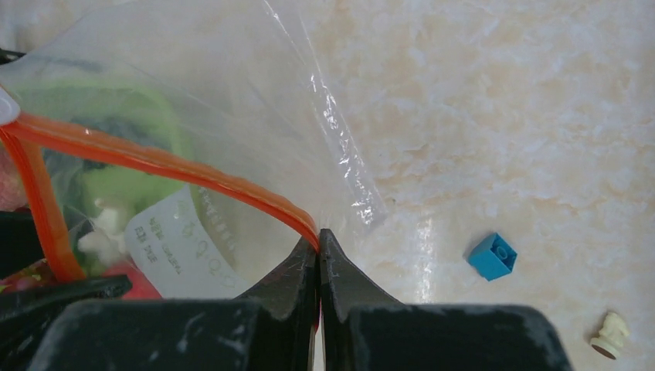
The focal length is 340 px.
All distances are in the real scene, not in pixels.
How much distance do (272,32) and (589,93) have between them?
36.1 cm

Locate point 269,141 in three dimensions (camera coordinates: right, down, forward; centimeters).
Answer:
(-6.7, -5.3, 38.3)

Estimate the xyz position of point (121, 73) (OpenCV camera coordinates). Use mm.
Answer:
(-250, -139, 401)

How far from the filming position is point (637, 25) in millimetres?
360

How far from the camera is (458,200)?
364 millimetres

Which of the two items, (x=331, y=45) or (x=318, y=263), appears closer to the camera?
(x=318, y=263)

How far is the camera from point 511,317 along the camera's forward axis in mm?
32

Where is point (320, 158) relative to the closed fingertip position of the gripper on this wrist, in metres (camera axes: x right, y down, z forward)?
(-0.004, -0.053, 0.229)

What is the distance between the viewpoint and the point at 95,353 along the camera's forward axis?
0.097 ft

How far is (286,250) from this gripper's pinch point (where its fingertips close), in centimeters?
23.6

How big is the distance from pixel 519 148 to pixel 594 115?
0.088 m

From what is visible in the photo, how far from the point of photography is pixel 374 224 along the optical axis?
369 mm

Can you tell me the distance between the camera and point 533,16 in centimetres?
36.8

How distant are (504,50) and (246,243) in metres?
0.362

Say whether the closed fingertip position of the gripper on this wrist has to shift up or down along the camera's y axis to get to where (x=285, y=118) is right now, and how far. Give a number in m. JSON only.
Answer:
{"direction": "up", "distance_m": 0.100}

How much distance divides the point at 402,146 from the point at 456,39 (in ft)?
0.447

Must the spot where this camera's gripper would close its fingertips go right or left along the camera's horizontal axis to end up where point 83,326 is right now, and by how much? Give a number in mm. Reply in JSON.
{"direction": "left", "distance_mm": 19}

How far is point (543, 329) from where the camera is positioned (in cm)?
3.2

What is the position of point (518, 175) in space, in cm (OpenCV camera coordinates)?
(20.7, -1.3, 36.1)

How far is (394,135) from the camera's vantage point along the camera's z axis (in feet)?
1.223

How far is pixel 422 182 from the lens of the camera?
1.207 feet

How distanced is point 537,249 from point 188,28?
1.541 ft

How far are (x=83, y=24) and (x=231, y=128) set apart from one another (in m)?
0.233
